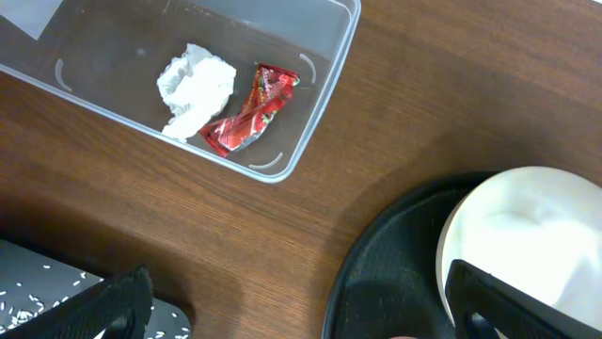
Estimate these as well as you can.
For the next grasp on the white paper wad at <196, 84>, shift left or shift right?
left
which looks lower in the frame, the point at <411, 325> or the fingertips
the point at <411, 325>
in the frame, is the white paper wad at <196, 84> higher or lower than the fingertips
higher
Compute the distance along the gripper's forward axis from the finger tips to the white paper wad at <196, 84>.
246 millimetres
